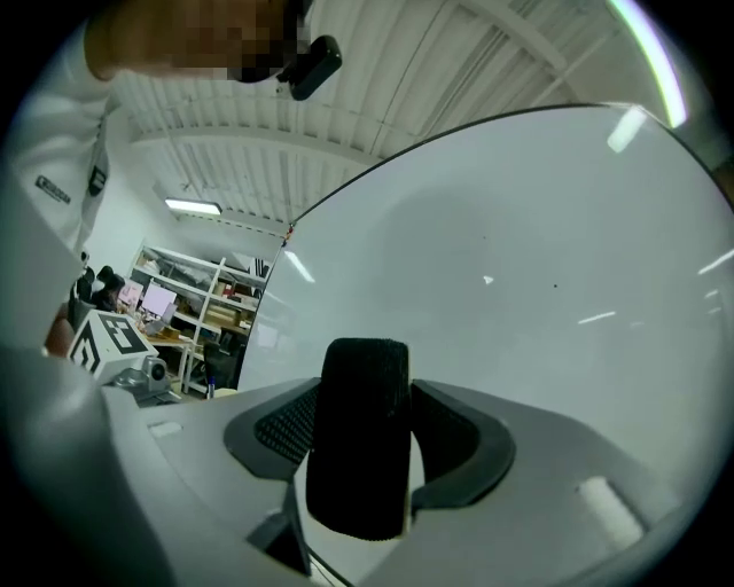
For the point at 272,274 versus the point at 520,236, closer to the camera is the point at 520,236.
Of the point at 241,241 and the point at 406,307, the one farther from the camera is the point at 241,241.
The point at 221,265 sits 2.41 m from the camera.
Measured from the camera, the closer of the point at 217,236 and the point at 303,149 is the point at 303,149.
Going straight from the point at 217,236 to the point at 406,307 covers 5.11 m.
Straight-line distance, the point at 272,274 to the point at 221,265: 2.75 m.
